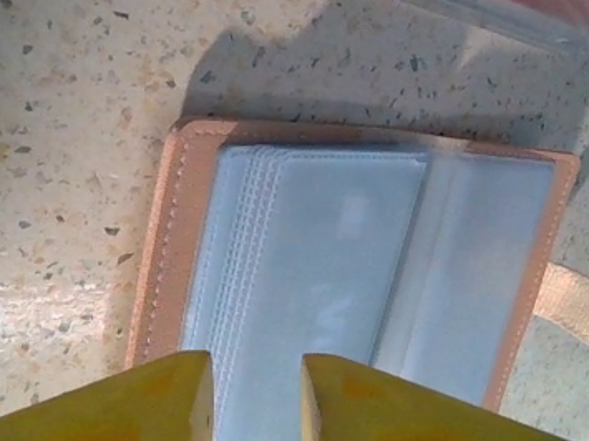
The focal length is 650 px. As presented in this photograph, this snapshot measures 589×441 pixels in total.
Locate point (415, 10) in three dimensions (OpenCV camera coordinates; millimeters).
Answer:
(32, -56, 168)

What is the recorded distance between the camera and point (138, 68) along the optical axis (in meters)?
0.122

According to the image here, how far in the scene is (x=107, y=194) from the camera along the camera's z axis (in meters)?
0.128

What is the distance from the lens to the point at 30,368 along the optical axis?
132mm

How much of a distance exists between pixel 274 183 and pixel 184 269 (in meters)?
0.026

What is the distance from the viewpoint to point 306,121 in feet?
0.515

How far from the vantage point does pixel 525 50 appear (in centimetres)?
21.0

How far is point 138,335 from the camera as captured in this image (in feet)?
0.455

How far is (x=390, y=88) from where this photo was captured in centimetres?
17.3

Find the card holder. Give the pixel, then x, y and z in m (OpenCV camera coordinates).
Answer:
[355, 251], at (0.015, 0.007, 0.165)

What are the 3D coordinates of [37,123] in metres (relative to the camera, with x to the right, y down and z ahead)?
(-0.047, -0.017, 0.113)

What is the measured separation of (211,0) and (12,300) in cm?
7.1

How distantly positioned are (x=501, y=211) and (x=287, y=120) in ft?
0.294

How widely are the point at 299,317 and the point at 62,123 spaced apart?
7.5 centimetres

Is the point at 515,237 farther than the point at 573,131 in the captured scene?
No

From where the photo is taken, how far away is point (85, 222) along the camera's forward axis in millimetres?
127

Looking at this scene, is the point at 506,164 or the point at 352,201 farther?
the point at 506,164

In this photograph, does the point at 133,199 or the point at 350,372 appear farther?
the point at 133,199
